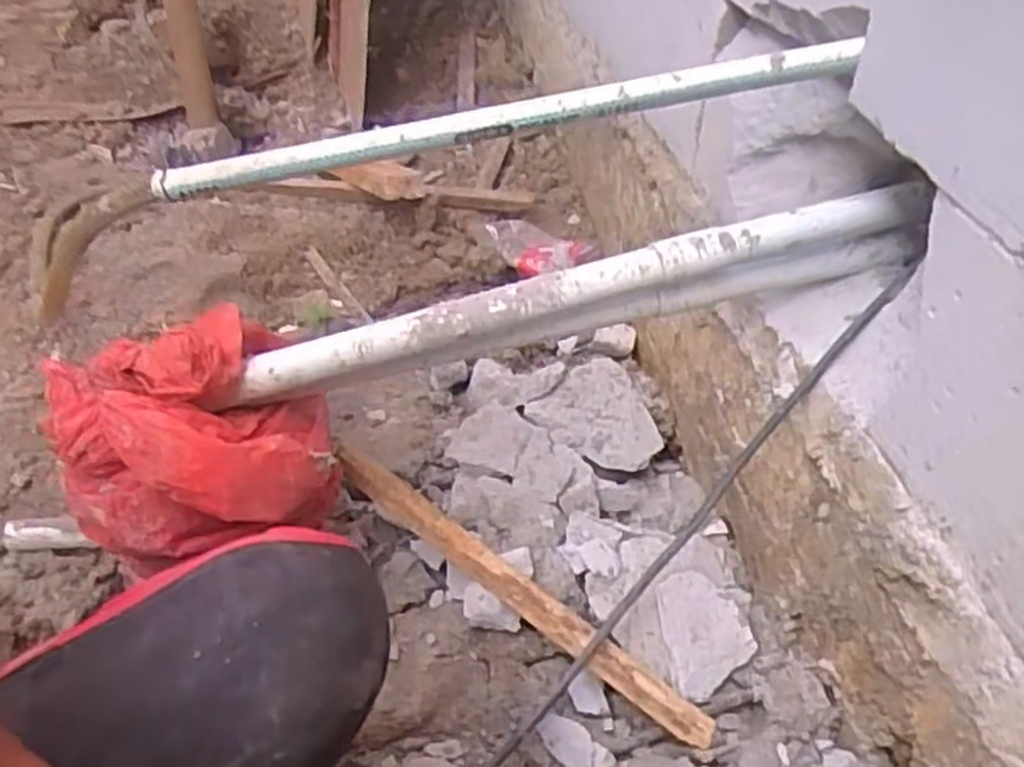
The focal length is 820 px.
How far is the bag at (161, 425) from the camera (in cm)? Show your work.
Endpoints: (60, 475), (324, 398)
Real size ≈ 20.2 cm
Size in pixels = √((324 − 60)² + (475 − 398)²) = 275 px
Distance = focal length × real size / size in pixels = 820 × 20.2 / 275 = 60.2 cm
